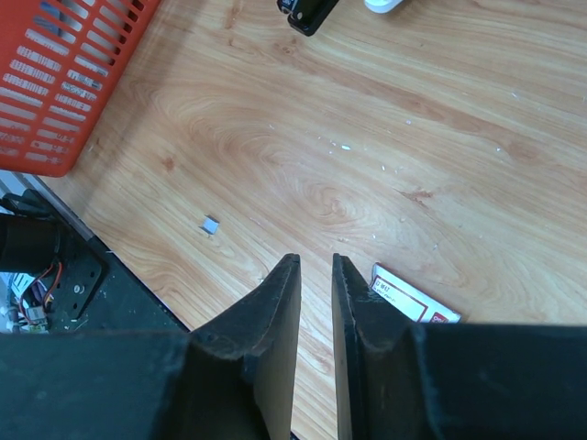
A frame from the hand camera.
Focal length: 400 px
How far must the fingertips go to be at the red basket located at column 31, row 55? 0.401 meters.
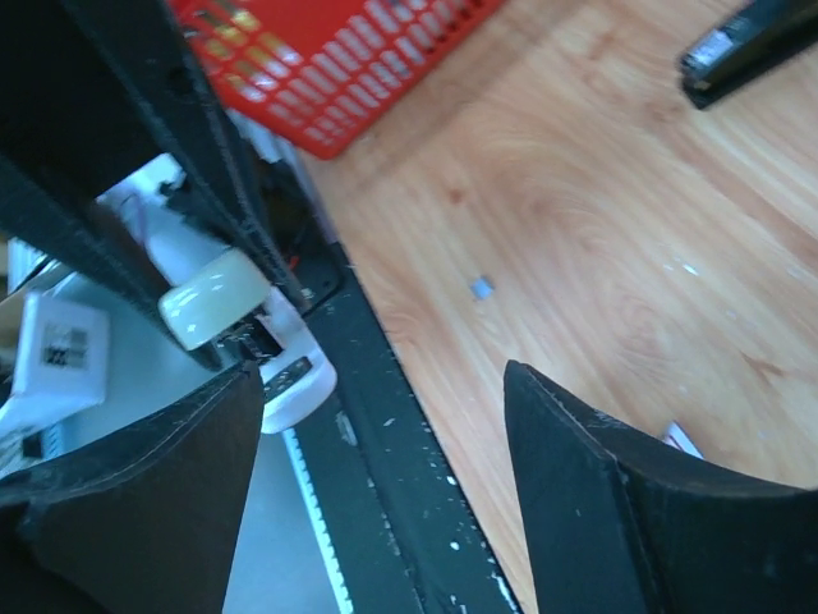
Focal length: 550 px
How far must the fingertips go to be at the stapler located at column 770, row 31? 0.368 meters.
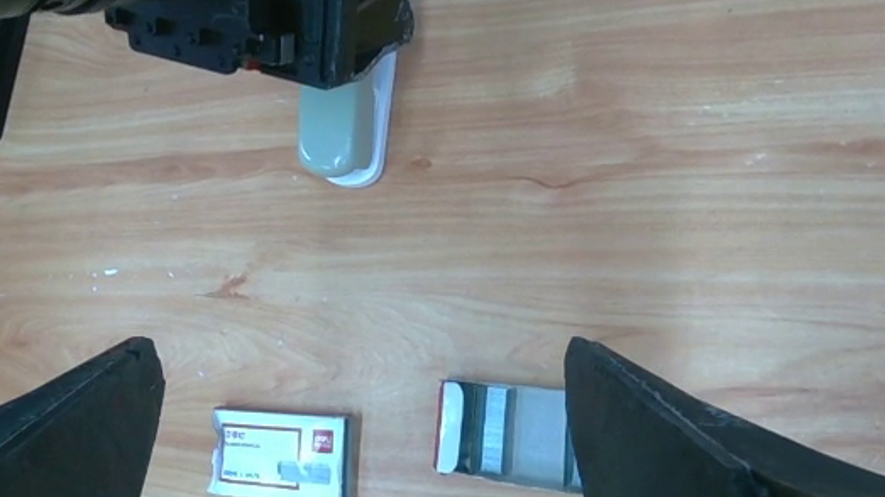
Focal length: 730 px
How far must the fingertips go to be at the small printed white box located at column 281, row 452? 0.188 meters.
